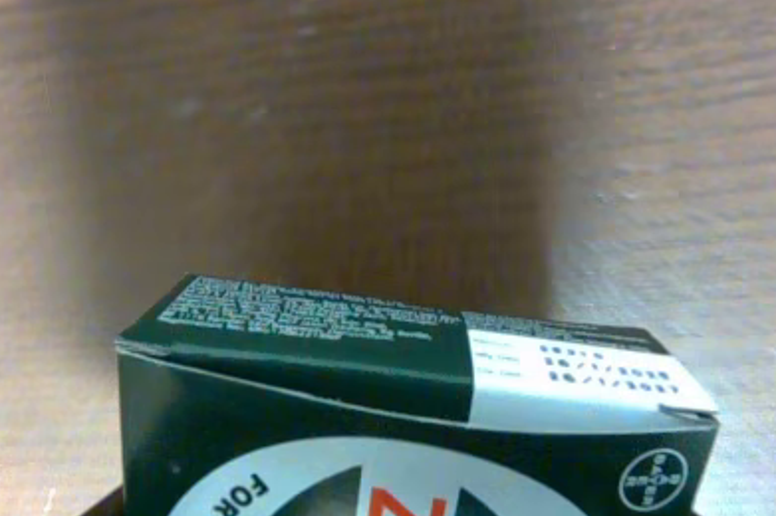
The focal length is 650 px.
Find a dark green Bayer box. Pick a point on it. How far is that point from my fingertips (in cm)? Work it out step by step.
Where the fingertips would meet: at (360, 510), depth ≈ 9.5 cm
Dark green Bayer box: at (411, 469), depth ≈ 6.9 cm
Forward = object depth − fingertip depth = 6.9 − 9.5 = -2.6 cm
Right of the fingertips ≈ 0.6 cm
Down from the fingertips ≈ -1.4 cm
Total distance = √(forward² + right² + down²) = √((-2.6)² + 0.6² + (-1.4)²) = 3.0 cm
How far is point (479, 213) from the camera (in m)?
0.11
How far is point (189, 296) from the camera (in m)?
0.08
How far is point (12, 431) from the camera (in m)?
0.13
